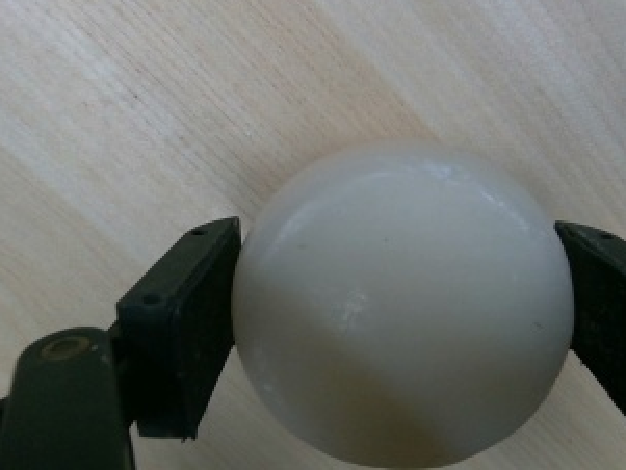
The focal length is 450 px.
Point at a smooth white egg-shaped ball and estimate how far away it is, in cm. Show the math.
Location: (402, 292)
Opposite edges: (233, 304), (572, 304)
Size in pixels = 572 - 233 = 339 px
True size: about 5.9 cm
Depth = focal length * true size / size in pixels = 450 * 5.9 / 339 = 7.8 cm
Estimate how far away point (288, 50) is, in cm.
11.2
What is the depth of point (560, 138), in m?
0.117
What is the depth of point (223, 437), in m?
0.142
